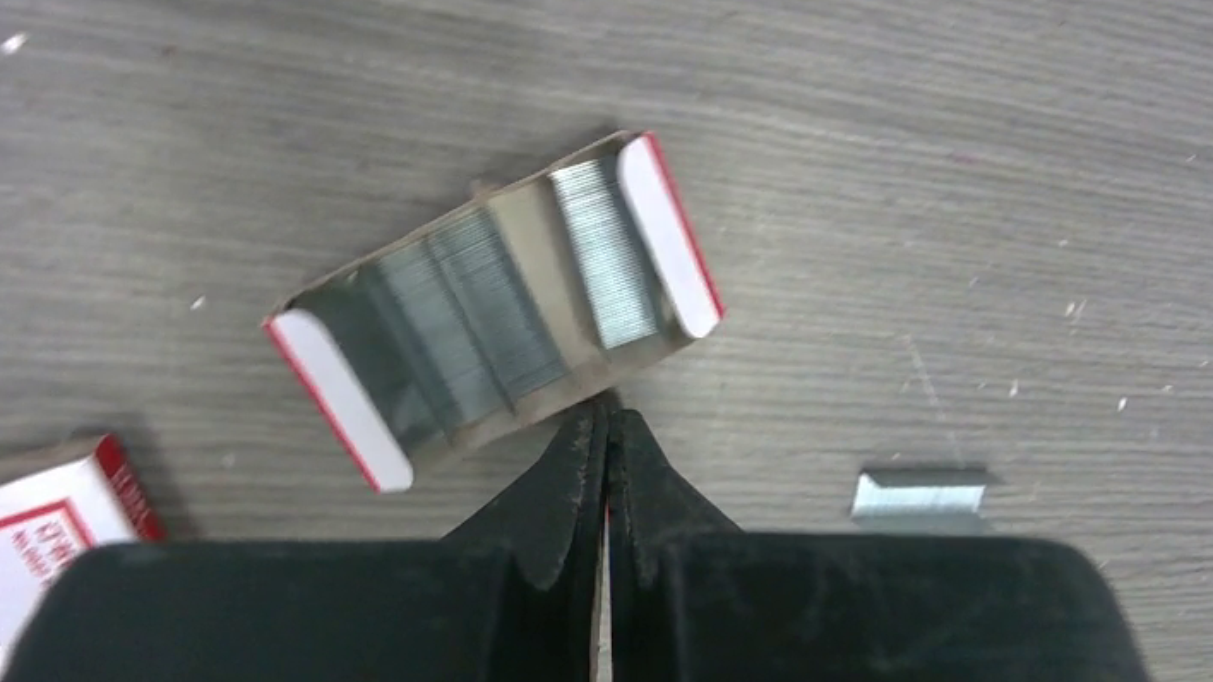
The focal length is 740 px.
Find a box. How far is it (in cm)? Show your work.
Position in the image: (444, 343)
Edges: (318, 403), (686, 219)
Span in pixels = √((686 − 318)² + (403 − 219)²) = 411 px
Physical span ≈ 7.0 cm
Depth = focal length × physical span / span in pixels = 740 × 7.0 / 411 = 12.6 cm
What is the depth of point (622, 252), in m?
0.133
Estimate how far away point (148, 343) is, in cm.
12.7
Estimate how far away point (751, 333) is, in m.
0.153
